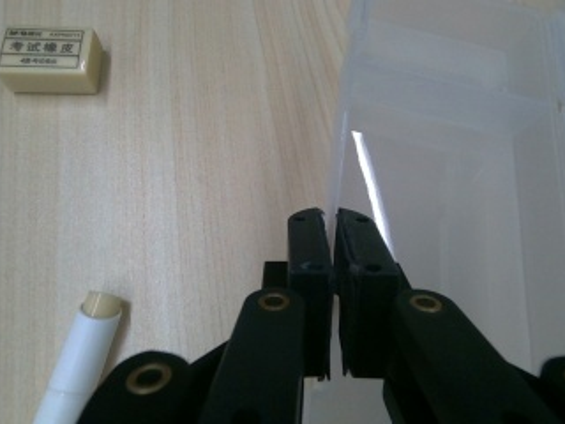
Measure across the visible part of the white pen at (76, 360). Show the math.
Physical span ≈ 1.2 cm
Edge pixels: (61, 354), (100, 369)
Span in the image = √((100 − 61)² + (369 − 354)²) = 42 px
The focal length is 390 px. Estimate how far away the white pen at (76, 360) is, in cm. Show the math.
Distance from the camera = focal length × physical span ÷ span in the image = 390 × 1.2 ÷ 42 = 11.1 cm
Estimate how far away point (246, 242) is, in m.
0.138
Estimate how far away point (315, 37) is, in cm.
17.2
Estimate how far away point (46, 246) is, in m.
0.130
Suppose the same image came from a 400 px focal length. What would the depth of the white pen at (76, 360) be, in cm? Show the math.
Distance from the camera = focal length × physical span ÷ span in the image = 400 × 1.2 ÷ 42 = 11.4 cm
